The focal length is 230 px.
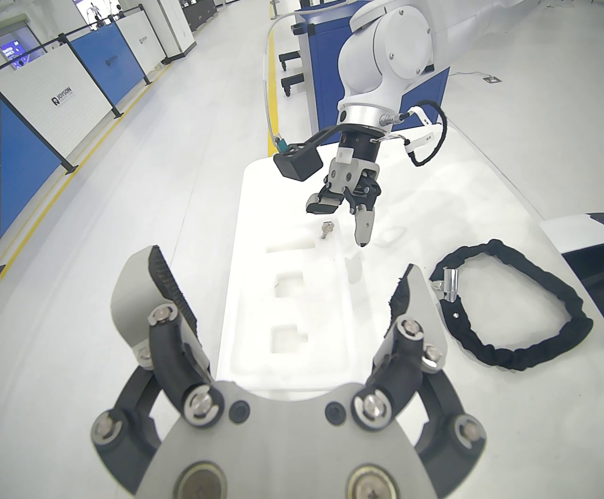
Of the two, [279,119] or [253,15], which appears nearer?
[279,119]

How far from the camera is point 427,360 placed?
0.077m

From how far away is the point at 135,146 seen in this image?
2586 mm

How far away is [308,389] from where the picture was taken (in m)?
0.290

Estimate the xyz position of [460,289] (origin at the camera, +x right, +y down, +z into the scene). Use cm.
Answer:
(27.5, 5.8, 35.2)

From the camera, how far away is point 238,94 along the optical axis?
8.989 feet

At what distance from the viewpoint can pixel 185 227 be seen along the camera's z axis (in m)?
1.526

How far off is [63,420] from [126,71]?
5.214m

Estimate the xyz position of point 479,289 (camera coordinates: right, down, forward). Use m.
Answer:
(0.303, 0.057, 0.346)

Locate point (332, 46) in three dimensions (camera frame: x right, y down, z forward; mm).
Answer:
(175, -845, 876)

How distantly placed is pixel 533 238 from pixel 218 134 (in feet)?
8.129

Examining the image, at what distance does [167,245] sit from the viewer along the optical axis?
1462 millimetres

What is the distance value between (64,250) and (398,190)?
7.863ft

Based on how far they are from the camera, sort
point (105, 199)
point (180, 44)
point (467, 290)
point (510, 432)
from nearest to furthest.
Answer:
point (510, 432), point (467, 290), point (105, 199), point (180, 44)

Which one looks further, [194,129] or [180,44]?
[180,44]

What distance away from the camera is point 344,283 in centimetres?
39.7

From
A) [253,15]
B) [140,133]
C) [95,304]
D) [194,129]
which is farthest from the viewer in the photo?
[253,15]

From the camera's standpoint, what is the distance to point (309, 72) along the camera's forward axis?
106.3cm

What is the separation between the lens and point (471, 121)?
1624 millimetres

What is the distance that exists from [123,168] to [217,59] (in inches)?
124.97

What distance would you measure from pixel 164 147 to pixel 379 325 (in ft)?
9.100

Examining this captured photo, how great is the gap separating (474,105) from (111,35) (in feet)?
17.763

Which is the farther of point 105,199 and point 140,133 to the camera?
point 140,133
